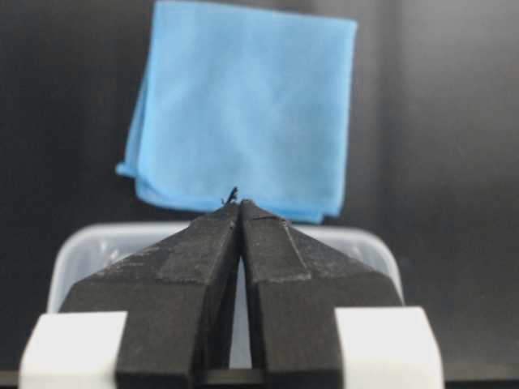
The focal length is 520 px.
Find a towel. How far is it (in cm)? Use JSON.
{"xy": [244, 106], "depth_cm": 35.9}
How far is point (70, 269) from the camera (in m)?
0.306
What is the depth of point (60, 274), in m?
0.296
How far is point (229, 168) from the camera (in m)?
0.355
